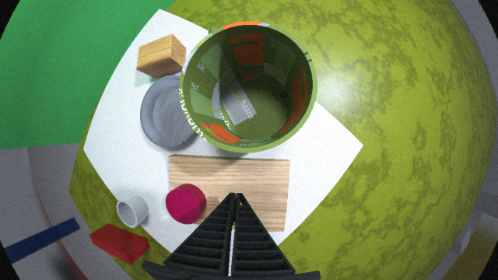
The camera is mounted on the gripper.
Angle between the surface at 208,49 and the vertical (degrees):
0
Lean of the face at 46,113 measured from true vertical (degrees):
0
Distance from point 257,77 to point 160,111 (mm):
144
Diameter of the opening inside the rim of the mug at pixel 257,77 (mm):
87
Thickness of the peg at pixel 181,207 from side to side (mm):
48
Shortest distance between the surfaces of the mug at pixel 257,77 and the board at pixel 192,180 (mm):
20
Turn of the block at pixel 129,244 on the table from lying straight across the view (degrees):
2
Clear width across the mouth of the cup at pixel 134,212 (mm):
42
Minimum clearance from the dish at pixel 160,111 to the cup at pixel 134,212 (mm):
106
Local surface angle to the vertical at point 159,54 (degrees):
89
